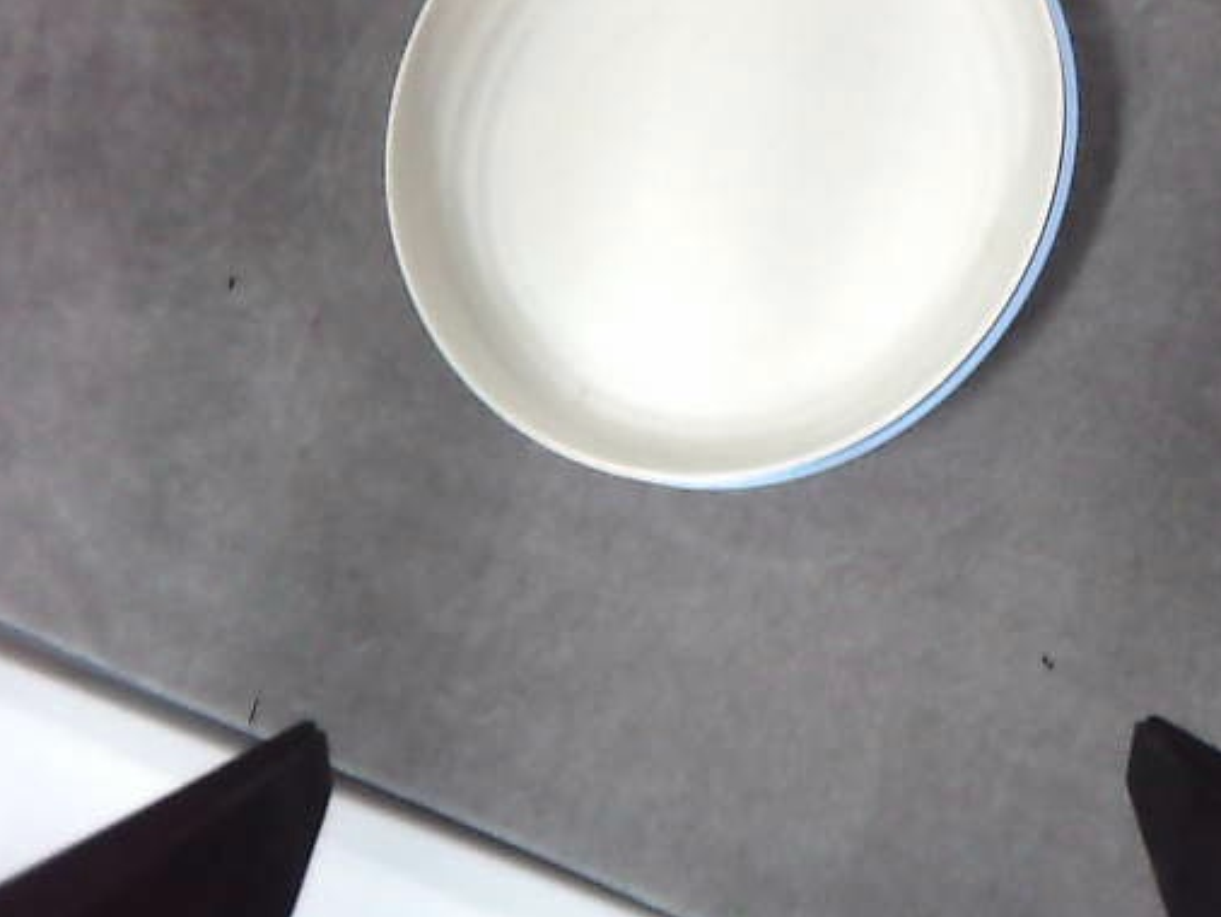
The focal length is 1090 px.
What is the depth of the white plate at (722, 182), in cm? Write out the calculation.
True span ≈ 20.9 cm
Opposite edges: (387, 203), (1065, 203)
Span in pixels = 1065 - 387 = 678 px
Distance from the camera = focal length * true span / span in pixels = 1090 * 20.9 / 678 = 33.6 cm
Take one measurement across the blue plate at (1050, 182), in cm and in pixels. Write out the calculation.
True span ≈ 20.9 cm
Opposite edges: (387, 205), (1065, 205)
Span in pixels = 1065 - 387 = 678 px
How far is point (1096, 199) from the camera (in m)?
0.315
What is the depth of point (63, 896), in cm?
8.4
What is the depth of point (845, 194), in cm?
33.3
